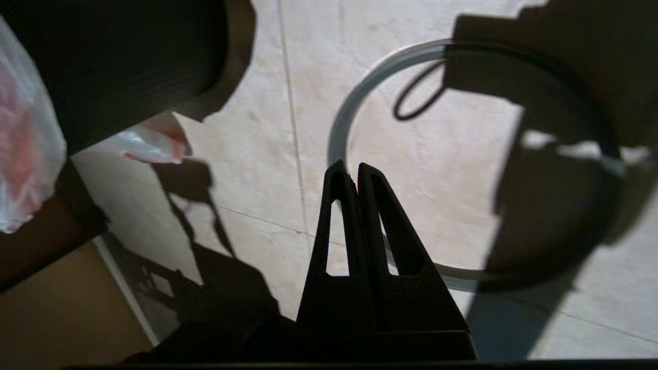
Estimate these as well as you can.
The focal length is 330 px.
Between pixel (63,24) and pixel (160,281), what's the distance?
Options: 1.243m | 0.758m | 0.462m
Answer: 0.758m
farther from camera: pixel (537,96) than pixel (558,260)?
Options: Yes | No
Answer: No
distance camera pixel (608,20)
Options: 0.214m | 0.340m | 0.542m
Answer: 0.214m
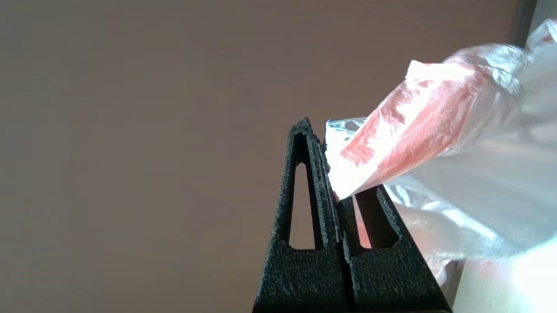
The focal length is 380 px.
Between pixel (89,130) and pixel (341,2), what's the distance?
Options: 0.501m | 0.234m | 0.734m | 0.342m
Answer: 0.501m
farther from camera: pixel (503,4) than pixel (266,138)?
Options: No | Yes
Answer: Yes
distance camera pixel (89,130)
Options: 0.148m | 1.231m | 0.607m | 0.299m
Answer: 0.607m
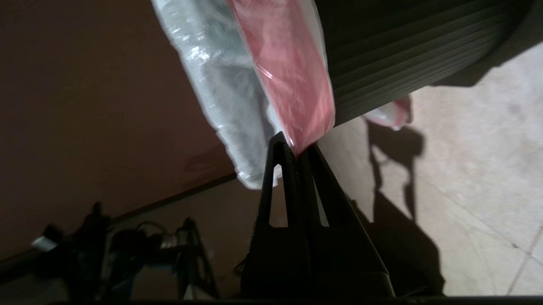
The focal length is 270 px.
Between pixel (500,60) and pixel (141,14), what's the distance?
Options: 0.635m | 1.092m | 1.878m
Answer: 0.635m
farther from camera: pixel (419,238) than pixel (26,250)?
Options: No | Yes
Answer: No
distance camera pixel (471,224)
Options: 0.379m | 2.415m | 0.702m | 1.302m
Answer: 0.379m
